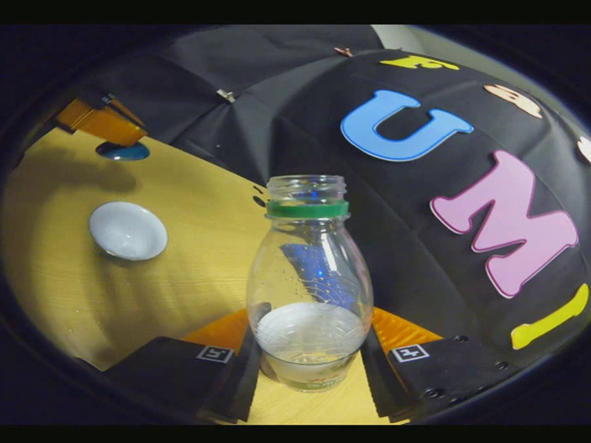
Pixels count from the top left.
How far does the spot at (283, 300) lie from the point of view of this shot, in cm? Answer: 9.1 centimetres from the camera.
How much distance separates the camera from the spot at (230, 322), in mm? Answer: Maybe 110 millimetres.
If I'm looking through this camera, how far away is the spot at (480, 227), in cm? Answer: Depth: 35.8 centimetres.
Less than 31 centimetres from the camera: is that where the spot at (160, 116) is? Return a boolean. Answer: false
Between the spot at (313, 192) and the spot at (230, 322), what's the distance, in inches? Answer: ~3.9 inches
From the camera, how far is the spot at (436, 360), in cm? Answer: Its depth is about 5.4 centimetres.
